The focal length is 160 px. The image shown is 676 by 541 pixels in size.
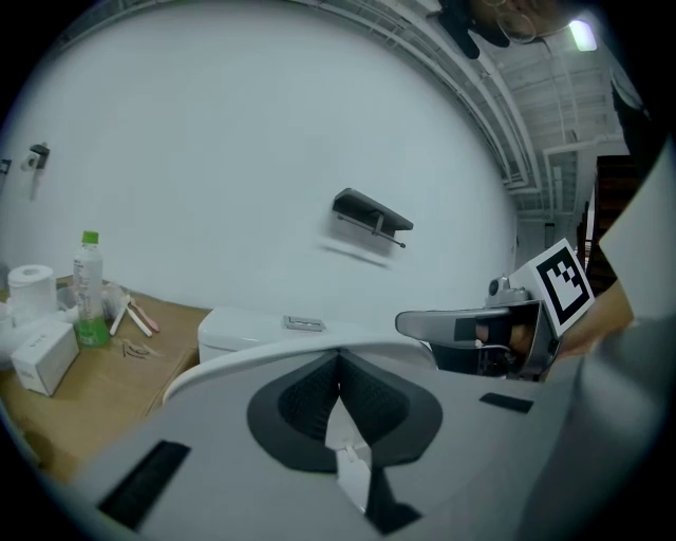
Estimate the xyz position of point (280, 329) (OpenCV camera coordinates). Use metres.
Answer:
(-0.100, 0.107, 0.273)

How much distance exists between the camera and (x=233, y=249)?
40.4 centimetres

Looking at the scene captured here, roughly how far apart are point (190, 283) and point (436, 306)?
1080 millimetres

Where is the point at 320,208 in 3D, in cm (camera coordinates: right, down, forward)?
(-4.7, -19.8, 48.9)

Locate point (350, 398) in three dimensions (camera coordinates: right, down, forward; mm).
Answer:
(9, 82, 86)

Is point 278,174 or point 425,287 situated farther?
point 425,287

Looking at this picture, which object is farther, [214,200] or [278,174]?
[278,174]

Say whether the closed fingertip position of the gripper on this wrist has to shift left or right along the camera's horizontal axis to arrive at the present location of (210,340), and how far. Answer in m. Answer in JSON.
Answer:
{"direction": "left", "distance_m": 0.197}

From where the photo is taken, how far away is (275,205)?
0.435 meters

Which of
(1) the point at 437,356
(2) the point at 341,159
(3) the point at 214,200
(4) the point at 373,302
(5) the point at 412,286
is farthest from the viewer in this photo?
(5) the point at 412,286

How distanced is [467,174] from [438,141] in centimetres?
37.6

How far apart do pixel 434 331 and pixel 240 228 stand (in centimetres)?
48.5

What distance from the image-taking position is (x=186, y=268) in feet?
1.158

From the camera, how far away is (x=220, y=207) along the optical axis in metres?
0.374

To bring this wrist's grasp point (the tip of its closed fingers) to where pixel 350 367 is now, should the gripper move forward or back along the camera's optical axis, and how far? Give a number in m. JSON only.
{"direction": "back", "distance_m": 0.019}

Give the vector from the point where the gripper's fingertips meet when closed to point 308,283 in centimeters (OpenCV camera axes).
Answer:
(-9.2, -1.2, 39.0)

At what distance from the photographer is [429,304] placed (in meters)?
0.761

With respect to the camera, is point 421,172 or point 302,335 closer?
point 302,335

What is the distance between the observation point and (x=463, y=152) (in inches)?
33.20

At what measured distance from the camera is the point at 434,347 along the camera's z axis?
0.484ft

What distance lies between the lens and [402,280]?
66.2cm

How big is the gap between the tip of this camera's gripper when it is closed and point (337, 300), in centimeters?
43.9

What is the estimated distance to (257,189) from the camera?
16.08 inches

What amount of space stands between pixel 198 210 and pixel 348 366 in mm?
522

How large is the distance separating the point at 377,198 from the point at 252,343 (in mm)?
598

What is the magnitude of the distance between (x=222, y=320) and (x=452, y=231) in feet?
3.570

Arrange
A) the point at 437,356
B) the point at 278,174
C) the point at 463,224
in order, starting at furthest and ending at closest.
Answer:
the point at 463,224 → the point at 278,174 → the point at 437,356
